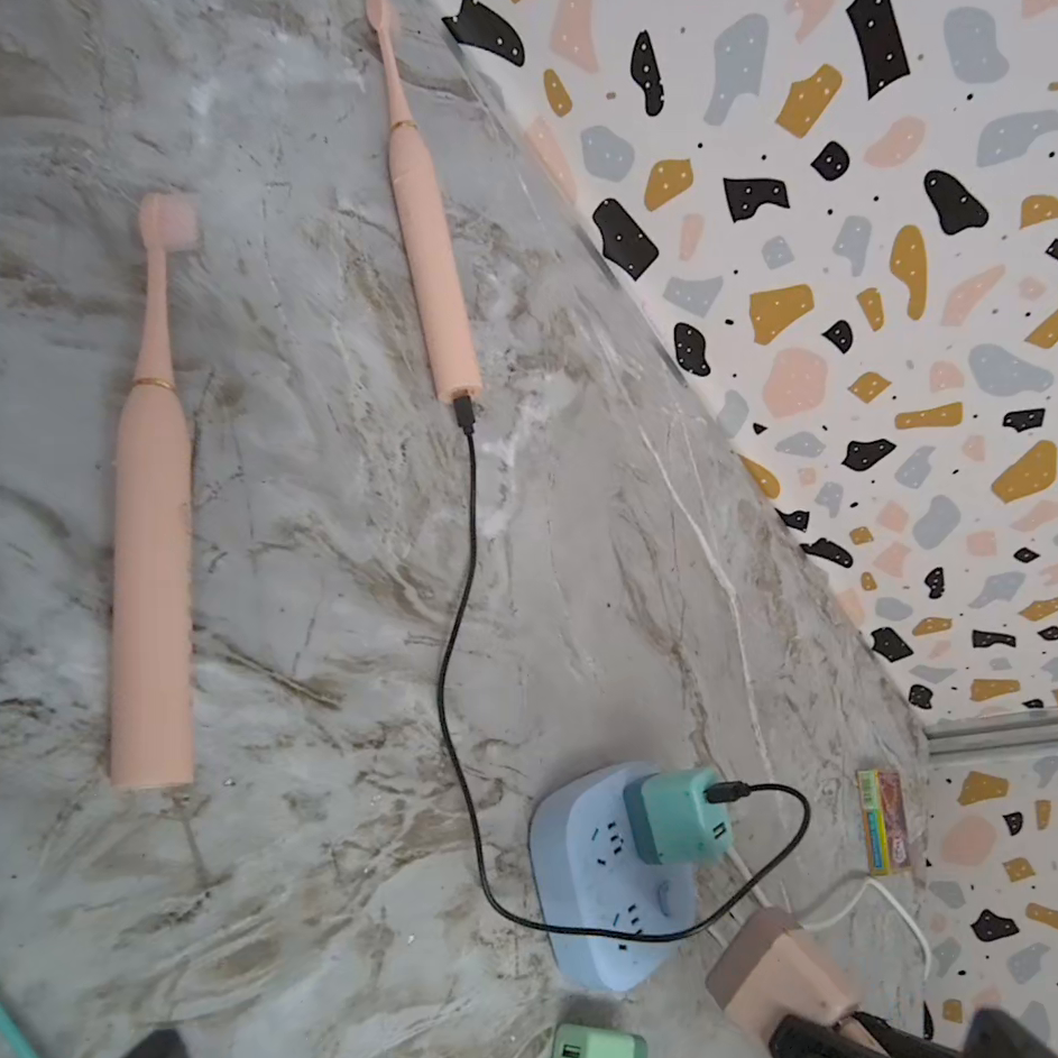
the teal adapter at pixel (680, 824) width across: 49 mm
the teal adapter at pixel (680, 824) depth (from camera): 381 mm
